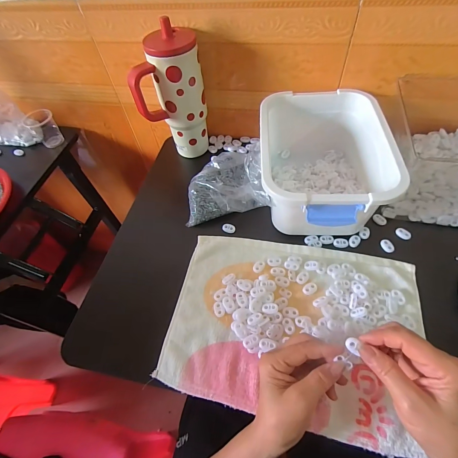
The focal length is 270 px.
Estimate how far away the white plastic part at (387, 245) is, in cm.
42.7
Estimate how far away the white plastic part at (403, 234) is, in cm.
43.7
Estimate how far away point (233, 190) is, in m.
0.440
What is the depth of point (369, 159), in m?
0.393
